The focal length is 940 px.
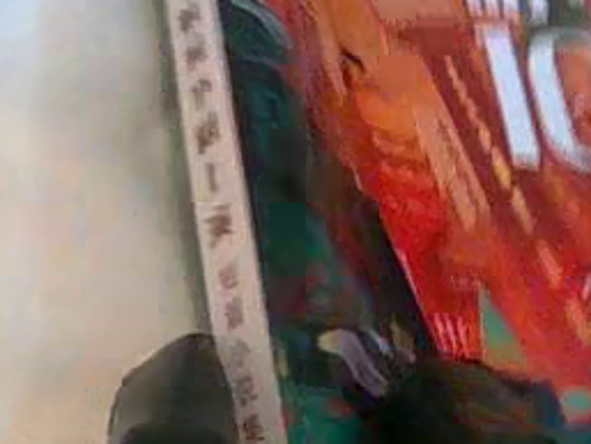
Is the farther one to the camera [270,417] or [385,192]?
[385,192]

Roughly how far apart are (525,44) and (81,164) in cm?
6.3

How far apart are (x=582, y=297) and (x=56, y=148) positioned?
0.068m

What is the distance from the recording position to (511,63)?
132mm

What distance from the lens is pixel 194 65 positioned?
0.392ft

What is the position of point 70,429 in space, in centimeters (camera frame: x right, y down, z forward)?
(-2.4, 2.3, 9.9)

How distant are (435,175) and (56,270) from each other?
4.9 centimetres

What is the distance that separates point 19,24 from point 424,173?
0.190 feet

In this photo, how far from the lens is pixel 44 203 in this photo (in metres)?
0.113

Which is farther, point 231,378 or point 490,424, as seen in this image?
point 231,378

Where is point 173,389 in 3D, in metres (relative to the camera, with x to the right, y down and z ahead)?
(-0.012, 0.017, 0.092)

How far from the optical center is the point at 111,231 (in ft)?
0.364

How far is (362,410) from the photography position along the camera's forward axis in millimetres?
95

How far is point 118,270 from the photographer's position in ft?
0.355

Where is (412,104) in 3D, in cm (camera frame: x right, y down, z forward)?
(1.5, -1.5, 12.6)

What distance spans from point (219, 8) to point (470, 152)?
0.121 ft

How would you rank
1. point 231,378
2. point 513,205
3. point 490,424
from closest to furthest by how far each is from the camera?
point 490,424, point 231,378, point 513,205

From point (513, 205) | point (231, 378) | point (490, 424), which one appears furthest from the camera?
point (513, 205)

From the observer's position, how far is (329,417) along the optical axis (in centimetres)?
9.4

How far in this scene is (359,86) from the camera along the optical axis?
0.413ft

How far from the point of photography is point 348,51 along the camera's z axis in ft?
0.421

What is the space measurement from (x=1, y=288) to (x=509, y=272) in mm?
61
